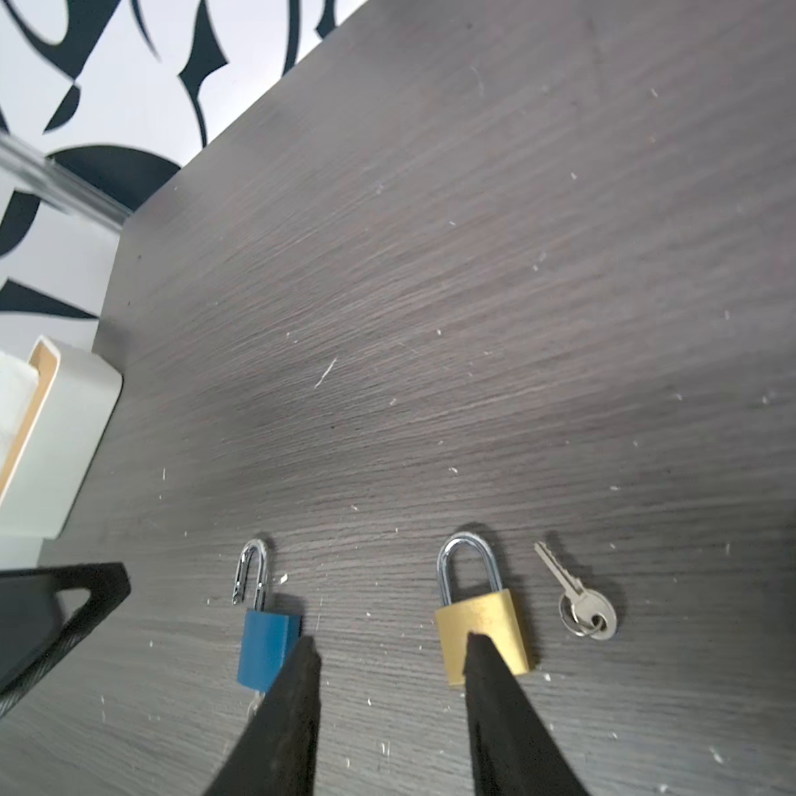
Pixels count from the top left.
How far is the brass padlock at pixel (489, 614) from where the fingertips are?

88 mm

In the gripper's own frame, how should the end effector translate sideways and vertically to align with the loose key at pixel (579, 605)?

68 mm to the right; 46 mm down

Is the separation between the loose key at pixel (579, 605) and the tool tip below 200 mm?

Yep

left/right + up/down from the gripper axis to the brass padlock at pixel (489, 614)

38 mm to the right; 56 mm down

